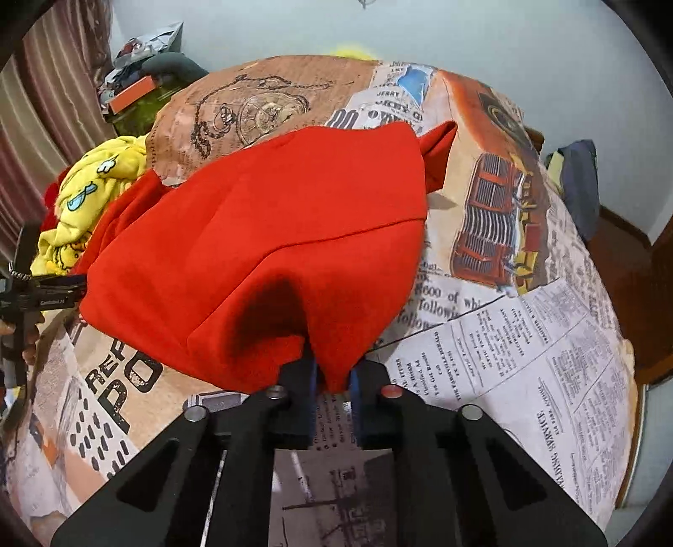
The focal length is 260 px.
Prompt: Where along the depth axis is the spot at <322, 271>, counting from the camera?
A: 17.1 cm B: 9.7 cm
Response: B

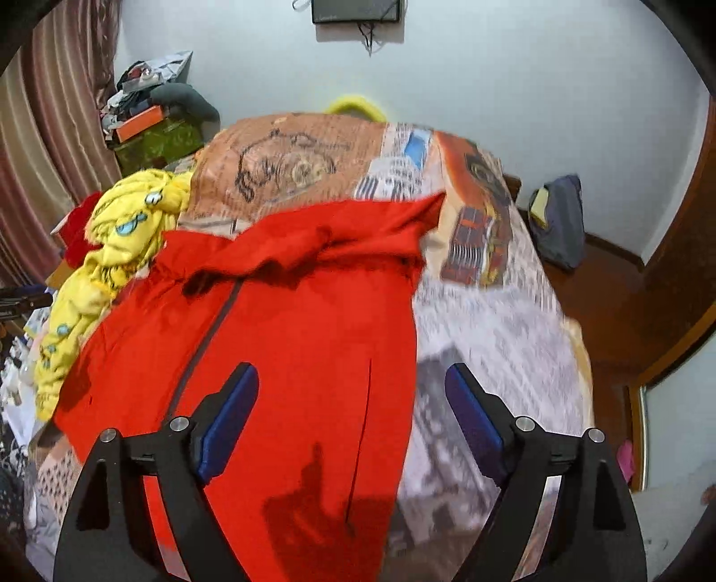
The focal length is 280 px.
Prompt: Where along the depth axis is the spot at <437, 387>, counting from the camera?
A: 24.6 cm B: 35.1 cm
Response: A

